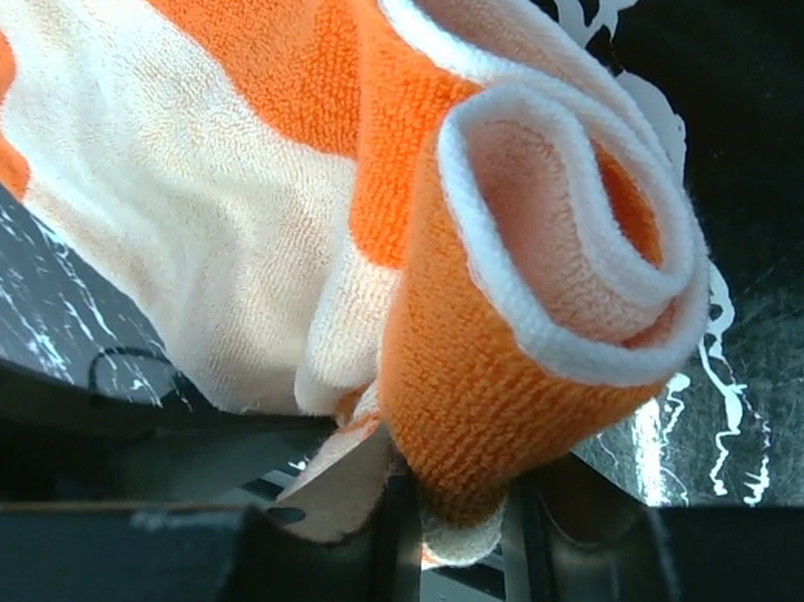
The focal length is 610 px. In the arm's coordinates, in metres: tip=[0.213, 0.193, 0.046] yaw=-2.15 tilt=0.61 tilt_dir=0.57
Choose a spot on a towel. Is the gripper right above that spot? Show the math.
Towel: at (381, 209)
Where the gripper would land: (532, 324)
Gap right in the image ≈ -0.017 m
Gap up in the image ≈ 0.050 m
Image right, in the arm's axes = (cos(yaw), sin(yaw)) = (cos(-2.15), sin(-2.15)) = (-0.547, -0.837)
Image up, in the arm's axes = (-sin(yaw), cos(yaw)) = (0.837, -0.547)
Move = gap right × image right + gap up × image up = -0.017 × (-0.547, -0.837) + 0.050 × (0.837, -0.547) = (0.051, -0.013) m
Target = tip + move = (0.213, 0.193) + (0.051, -0.013) = (0.264, 0.180) m
Distance to move = √(0.051² + (-0.013)²) = 0.053 m
Lined up (within 0.02 m)? 0.053 ≥ 0.02, so no
